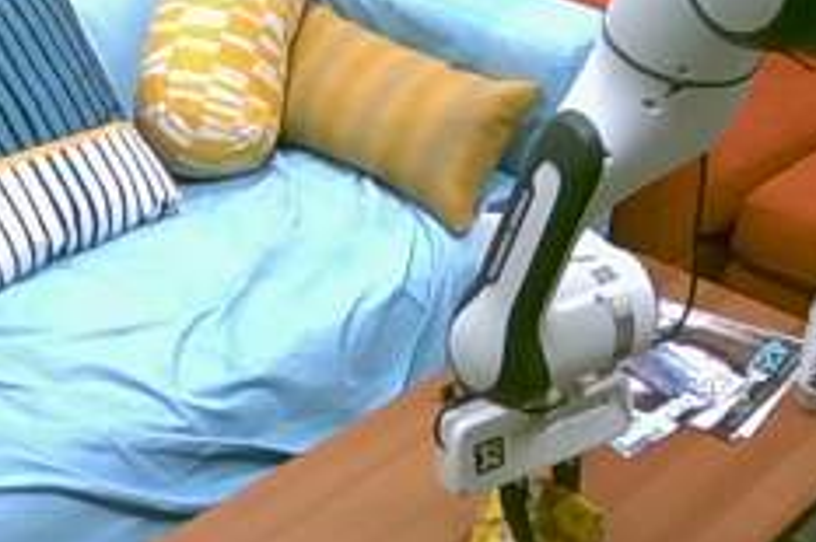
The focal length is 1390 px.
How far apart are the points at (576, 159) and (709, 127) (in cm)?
9.2
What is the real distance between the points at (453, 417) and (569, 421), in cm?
11.8
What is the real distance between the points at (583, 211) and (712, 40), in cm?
14.4
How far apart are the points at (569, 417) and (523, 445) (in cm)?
5.4
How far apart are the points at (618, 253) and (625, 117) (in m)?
0.193
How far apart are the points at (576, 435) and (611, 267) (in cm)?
21.4
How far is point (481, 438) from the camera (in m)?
1.215
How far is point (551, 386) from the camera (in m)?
1.068
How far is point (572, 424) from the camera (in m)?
1.264
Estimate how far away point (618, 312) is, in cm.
109.0
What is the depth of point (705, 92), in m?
0.924
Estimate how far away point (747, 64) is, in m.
0.914
